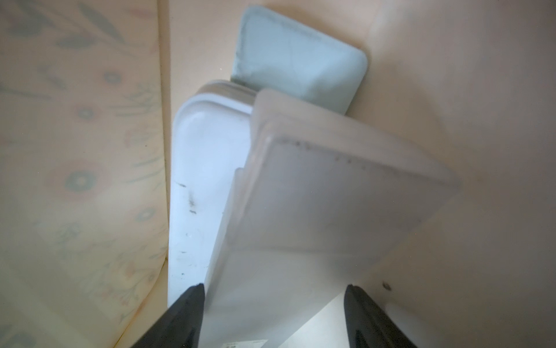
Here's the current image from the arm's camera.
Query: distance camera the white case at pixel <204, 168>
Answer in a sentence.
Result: In camera coordinates, the white case at pixel <204, 168> has a depth of 7.9cm.
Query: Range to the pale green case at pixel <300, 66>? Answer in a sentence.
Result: In this image, the depth of the pale green case at pixel <300, 66> is roughly 7.7cm.
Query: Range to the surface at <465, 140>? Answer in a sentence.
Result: The distance between the lens and the surface at <465, 140> is 6.0cm.
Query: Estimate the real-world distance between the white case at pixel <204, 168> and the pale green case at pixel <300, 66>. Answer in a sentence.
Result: The Euclidean distance from the white case at pixel <204, 168> to the pale green case at pixel <300, 66> measures 5.4cm.
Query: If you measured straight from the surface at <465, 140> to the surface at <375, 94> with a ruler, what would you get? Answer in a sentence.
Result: From the surface at <465, 140> to the surface at <375, 94> it is 3.3cm.
